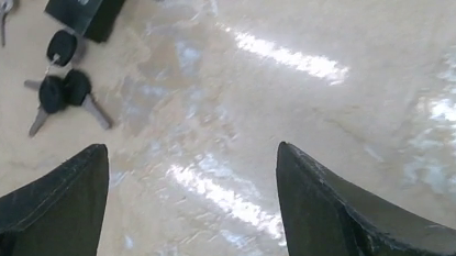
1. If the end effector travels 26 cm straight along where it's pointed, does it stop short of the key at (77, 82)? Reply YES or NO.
NO
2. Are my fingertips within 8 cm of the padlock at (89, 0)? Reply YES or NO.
NO
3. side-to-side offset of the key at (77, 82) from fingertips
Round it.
Roughly 9 cm left.
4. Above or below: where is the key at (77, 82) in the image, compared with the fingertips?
The key at (77, 82) appears above the fingertips in the image.
